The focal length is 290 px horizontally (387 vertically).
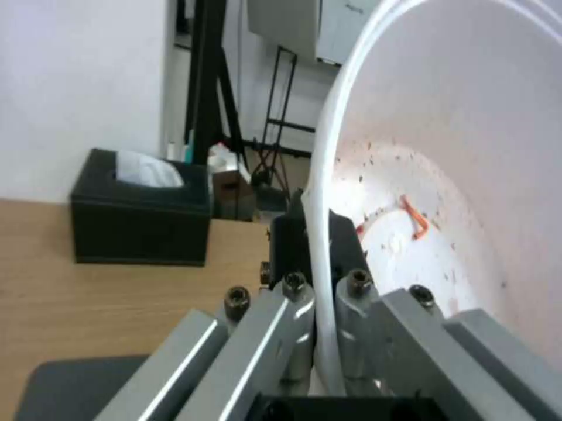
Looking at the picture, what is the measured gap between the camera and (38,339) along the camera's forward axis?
35.9cm

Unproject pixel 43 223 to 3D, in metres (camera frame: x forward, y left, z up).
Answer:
(0.489, 0.412, -0.017)

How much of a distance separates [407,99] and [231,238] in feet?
1.480

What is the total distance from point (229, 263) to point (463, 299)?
1.344ft

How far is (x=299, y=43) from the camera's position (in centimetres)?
155.9

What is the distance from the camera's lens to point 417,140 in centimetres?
22.2

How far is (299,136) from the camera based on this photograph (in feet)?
9.882

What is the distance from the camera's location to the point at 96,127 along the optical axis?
1.642 feet

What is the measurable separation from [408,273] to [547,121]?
12.0 cm

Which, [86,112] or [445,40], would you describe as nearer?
[445,40]

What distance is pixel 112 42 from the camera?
17.96 inches

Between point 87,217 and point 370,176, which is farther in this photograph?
point 87,217

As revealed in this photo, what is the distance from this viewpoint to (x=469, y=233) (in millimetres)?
225

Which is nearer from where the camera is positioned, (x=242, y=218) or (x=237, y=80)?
(x=242, y=218)

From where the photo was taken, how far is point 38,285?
408 mm

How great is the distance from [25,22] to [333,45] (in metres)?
2.520

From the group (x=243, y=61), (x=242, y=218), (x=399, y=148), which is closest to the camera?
(x=399, y=148)

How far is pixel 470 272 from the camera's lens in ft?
0.718

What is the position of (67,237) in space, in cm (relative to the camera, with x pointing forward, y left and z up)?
(48.1, 36.4, -3.5)

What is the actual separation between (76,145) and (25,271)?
6.99 inches

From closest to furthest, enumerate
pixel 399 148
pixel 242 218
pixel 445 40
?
pixel 445 40
pixel 399 148
pixel 242 218

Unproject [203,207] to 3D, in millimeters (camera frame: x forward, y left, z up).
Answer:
(480, 130, 4)

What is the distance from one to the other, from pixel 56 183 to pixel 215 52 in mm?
360
